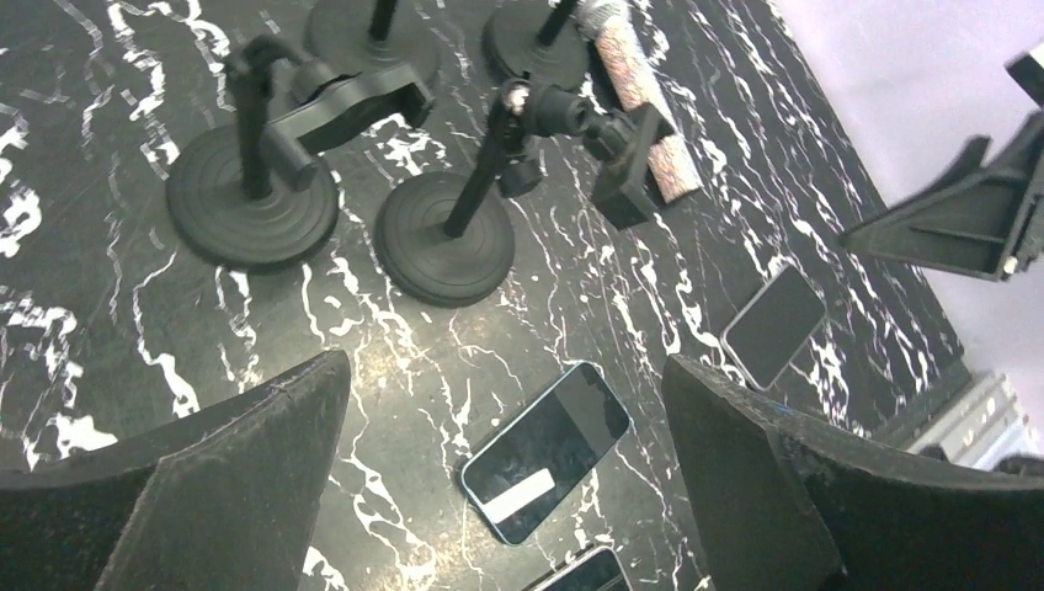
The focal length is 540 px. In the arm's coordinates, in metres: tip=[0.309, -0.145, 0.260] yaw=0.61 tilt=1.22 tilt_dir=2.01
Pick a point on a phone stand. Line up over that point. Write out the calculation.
Phone stand: at (363, 36)
Where the gripper would land: (360, 425)
Gap right in the picture ≈ -0.028 m
Gap up in the picture ≈ 0.310 m
Picture right, in the arm's axes = (cos(yaw), sin(yaw)) = (cos(0.61), sin(0.61)) = (0.820, 0.573)
Picture up, in the arm's axes = (-sin(yaw), cos(yaw)) = (-0.573, 0.820)
Move = gap right × picture right + gap up × picture up = -0.028 × (0.820, 0.573) + 0.310 × (-0.573, 0.820) = (-0.201, 0.238) m
New position = tip + move = (0.309, -0.145) + (-0.201, 0.238) = (0.108, 0.093) m
Distance to move = √((-0.201)² + 0.238²) = 0.312 m
Already lined up (within 0.02 m)? 0.312 ≥ 0.02, so no
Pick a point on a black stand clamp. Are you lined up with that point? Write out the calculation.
Black stand clamp: at (534, 46)
Where the gripper would land: (360, 425)
Gap right in the picture ≈ 0.129 m
Gap up in the picture ≈ 0.357 m
Picture right, in the arm's axes = (cos(yaw), sin(yaw)) = (cos(0.61), sin(0.61)) = (0.820, 0.573)
Picture up, in the arm's axes = (-sin(yaw), cos(yaw)) = (-0.573, 0.820)
Move = gap right × picture right + gap up × picture up = 0.129 × (0.820, 0.573) + 0.357 × (-0.573, 0.820) = (-0.099, 0.367) m
New position = tip + move = (0.309, -0.145) + (-0.099, 0.367) = (0.210, 0.222) m
Distance to move = √((-0.099)² + 0.367²) = 0.380 m
Lined up (within 0.02 m)? 0.380 ≥ 0.02, so no
